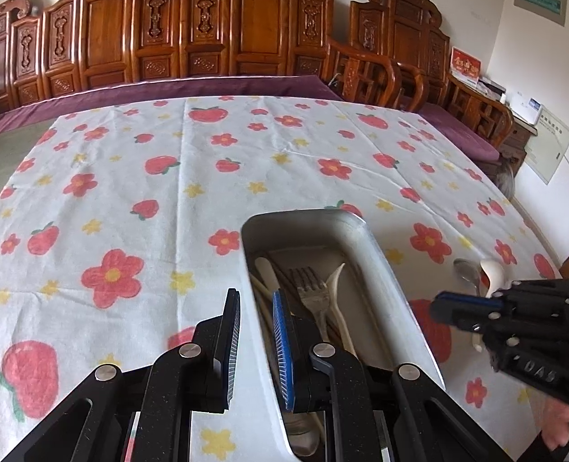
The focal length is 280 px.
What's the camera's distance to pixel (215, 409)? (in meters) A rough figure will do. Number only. 0.07
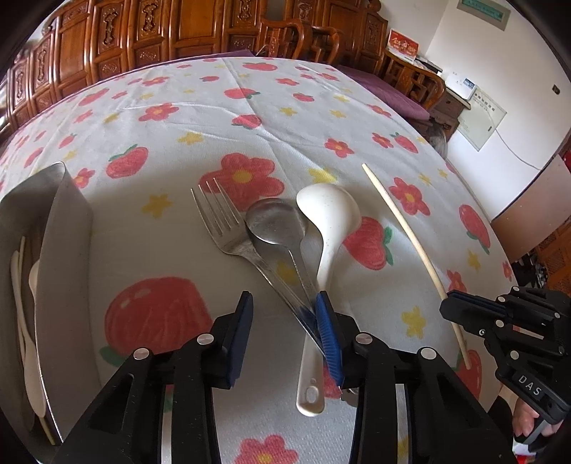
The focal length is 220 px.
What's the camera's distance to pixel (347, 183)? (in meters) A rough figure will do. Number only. 0.20
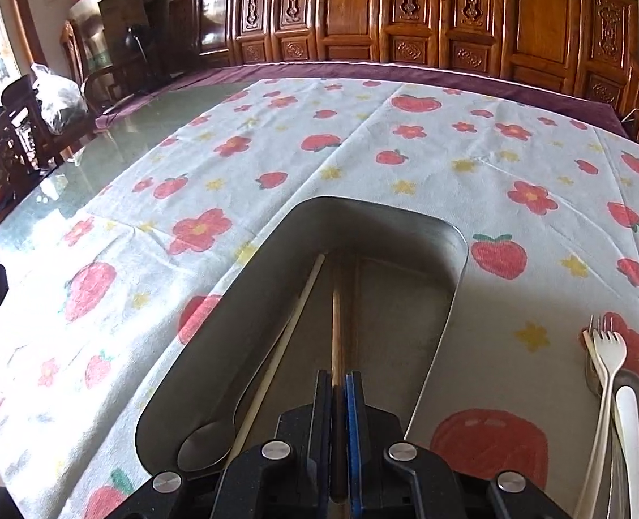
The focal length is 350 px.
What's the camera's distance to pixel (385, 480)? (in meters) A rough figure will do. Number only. 0.07
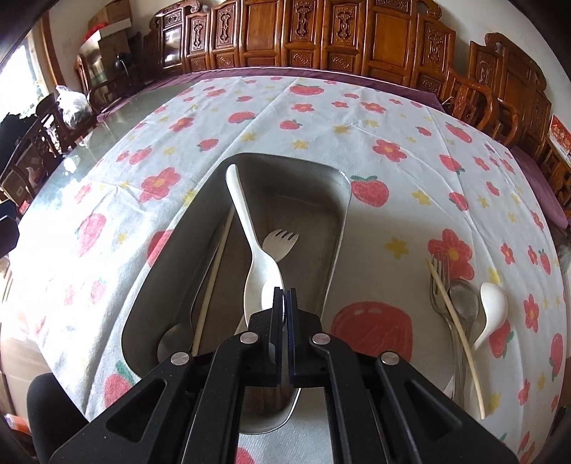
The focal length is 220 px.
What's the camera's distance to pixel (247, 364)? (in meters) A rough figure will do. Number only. 0.07
